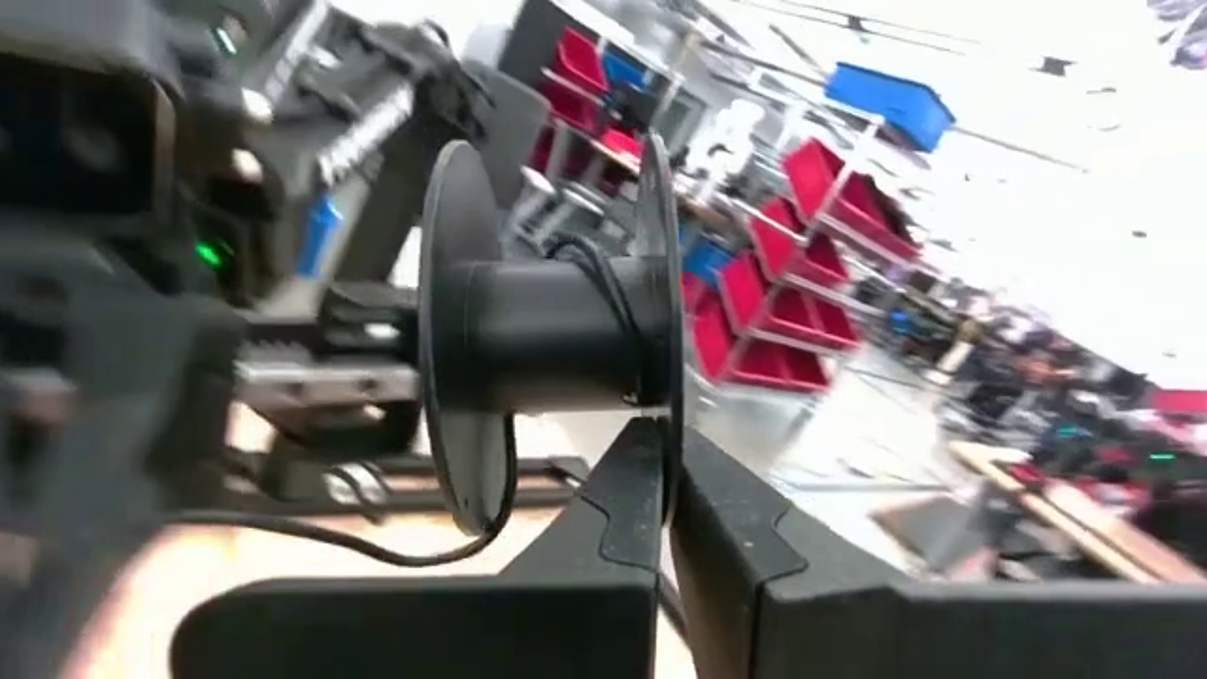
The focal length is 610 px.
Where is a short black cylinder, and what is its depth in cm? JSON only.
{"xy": [551, 357], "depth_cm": 11.9}
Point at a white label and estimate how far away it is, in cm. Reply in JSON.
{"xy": [346, 151], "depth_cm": 31.9}
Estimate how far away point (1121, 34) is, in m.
3.267
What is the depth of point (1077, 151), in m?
3.777
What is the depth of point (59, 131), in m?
0.127
